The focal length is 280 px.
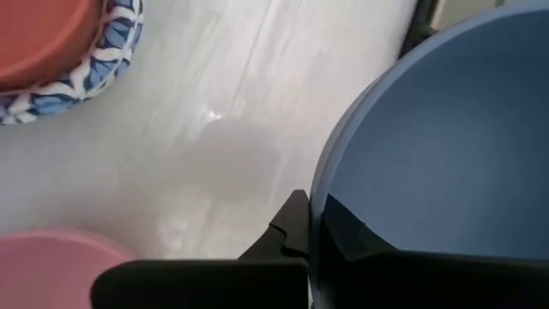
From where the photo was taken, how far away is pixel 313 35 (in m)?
0.303

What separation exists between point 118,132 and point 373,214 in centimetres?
21.5

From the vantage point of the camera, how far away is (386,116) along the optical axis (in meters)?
0.107

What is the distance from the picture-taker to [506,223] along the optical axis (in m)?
0.132

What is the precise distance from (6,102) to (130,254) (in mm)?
137

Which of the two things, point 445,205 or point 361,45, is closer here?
point 445,205

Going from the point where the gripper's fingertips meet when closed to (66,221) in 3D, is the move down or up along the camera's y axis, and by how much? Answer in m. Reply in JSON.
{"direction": "down", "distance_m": 0.033}

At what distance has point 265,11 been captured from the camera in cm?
28.1

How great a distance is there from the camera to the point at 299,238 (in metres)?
0.068

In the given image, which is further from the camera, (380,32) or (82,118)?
(380,32)

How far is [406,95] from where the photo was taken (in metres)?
0.104

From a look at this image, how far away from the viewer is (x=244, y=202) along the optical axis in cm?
27.8

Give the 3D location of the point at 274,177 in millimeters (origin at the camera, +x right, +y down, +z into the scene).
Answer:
(-2, 22, 290)

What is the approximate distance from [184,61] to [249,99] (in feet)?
0.229

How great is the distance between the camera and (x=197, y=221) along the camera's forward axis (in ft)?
0.850

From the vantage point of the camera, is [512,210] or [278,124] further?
[278,124]

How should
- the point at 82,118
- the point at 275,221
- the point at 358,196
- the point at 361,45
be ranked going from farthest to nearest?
the point at 361,45, the point at 82,118, the point at 358,196, the point at 275,221

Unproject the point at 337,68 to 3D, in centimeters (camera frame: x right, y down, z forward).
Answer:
(7.1, -10.0, 31.7)

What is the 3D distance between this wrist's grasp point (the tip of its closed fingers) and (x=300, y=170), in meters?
0.193

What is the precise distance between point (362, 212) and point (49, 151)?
0.238 m

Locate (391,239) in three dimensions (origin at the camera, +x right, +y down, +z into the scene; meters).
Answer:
(0.052, 0.037, 0.125)

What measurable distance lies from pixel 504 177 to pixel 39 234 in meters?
0.284

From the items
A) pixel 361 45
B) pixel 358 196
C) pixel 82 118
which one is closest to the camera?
pixel 358 196

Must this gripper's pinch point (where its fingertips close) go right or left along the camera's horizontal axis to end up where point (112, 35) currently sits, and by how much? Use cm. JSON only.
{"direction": "left", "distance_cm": 11.9}

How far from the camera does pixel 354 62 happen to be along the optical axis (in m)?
0.326

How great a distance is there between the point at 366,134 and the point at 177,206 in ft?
0.652

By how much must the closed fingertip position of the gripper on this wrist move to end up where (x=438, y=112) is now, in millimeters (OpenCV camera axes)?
(56, -37, 4)
